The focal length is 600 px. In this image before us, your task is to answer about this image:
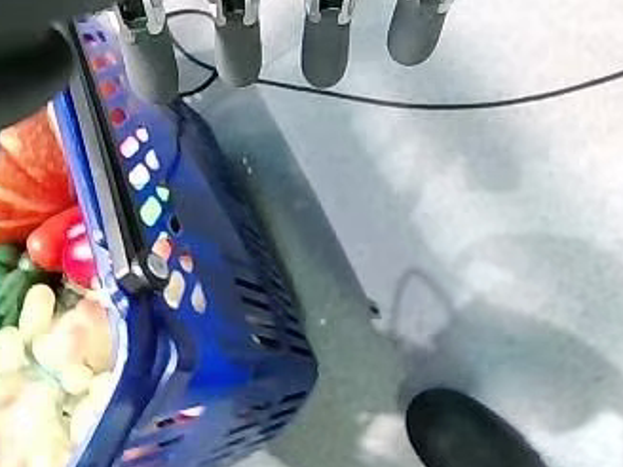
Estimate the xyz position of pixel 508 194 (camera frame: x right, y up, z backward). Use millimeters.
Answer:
(191, 38, -606)

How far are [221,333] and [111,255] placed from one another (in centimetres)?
11.3

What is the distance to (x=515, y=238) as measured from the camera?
1.944 feet

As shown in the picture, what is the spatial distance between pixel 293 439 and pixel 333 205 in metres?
0.248

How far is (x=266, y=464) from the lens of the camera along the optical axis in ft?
2.049

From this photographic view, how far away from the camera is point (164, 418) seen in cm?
30.9

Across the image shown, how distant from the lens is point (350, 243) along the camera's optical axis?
0.649 m

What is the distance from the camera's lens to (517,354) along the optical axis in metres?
0.566

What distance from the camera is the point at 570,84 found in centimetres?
61.5

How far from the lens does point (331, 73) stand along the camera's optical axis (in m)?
0.187

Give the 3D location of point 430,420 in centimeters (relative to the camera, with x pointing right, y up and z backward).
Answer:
(10.0, -16.1, -53.4)

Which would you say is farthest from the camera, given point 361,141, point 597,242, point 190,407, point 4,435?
point 361,141

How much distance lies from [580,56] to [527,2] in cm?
8.7

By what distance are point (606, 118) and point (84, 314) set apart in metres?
0.503

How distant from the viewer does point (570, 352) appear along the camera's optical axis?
552 mm

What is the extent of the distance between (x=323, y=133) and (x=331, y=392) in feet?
0.944

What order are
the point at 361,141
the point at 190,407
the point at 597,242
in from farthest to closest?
the point at 361,141
the point at 597,242
the point at 190,407

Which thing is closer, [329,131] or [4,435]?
[4,435]

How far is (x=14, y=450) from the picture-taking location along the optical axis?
0.423m

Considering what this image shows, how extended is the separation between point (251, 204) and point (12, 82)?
65.0 centimetres

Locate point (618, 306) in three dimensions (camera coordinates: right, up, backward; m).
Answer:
(0.265, -0.063, -0.549)

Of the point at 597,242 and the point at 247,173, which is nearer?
the point at 597,242

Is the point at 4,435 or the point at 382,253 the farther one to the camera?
the point at 382,253
